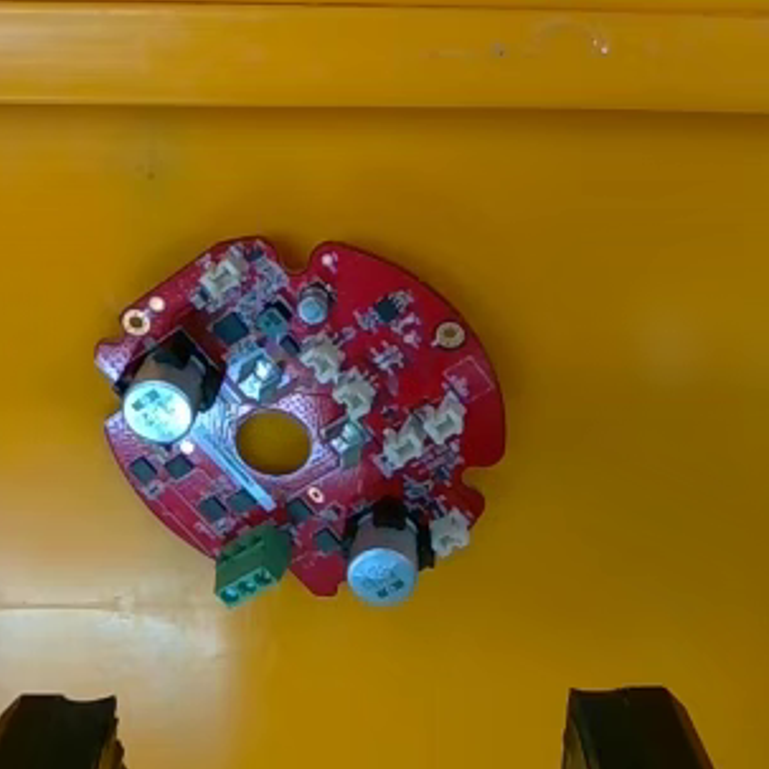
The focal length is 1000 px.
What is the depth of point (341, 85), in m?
0.151
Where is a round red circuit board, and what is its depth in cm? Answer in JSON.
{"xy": [303, 414], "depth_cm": 22.6}
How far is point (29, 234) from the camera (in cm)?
22.2
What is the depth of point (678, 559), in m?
0.254
